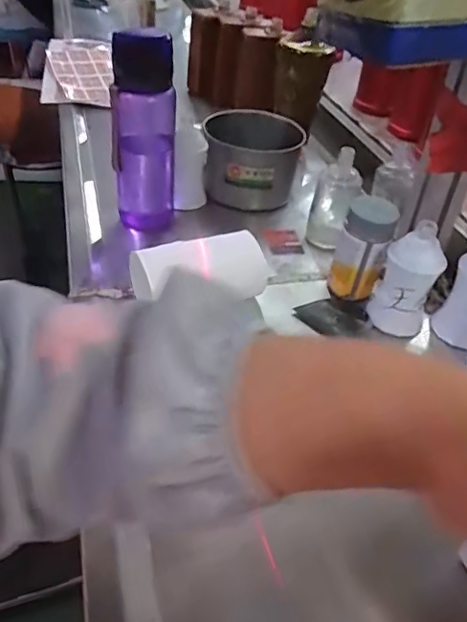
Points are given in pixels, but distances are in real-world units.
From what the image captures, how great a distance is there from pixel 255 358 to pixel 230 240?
1.248ft

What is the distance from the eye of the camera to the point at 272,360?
200 mm

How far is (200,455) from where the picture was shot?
200mm

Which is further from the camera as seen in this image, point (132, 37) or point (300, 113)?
point (300, 113)

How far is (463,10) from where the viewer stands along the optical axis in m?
0.378

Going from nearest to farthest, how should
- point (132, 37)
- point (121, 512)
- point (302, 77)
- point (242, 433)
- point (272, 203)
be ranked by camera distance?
point (242, 433)
point (121, 512)
point (132, 37)
point (272, 203)
point (302, 77)

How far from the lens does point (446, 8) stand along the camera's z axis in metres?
0.376

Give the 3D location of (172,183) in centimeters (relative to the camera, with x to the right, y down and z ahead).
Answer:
(-7.8, -16.5, 67.4)

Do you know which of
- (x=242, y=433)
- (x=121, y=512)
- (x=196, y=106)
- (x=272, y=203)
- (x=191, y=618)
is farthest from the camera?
(x=196, y=106)

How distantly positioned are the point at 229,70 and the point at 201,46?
71 millimetres

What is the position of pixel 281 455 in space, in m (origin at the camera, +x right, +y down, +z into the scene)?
(0.018, 0.053, 0.197)

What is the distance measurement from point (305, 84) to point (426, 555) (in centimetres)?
69.8

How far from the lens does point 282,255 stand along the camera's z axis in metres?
0.660

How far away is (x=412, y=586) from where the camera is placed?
1.263 feet

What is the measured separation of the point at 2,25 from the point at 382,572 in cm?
234.8

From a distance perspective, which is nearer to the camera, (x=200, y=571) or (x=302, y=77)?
(x=200, y=571)

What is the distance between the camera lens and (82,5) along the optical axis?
1498 mm

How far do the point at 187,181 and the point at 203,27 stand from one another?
1.559 ft

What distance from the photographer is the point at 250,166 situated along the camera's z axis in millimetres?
666

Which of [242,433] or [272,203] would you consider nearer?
[242,433]

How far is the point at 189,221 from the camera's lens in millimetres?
718

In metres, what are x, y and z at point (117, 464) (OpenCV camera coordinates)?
(-0.044, 0.057, 0.201)

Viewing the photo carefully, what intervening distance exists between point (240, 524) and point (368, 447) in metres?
0.222
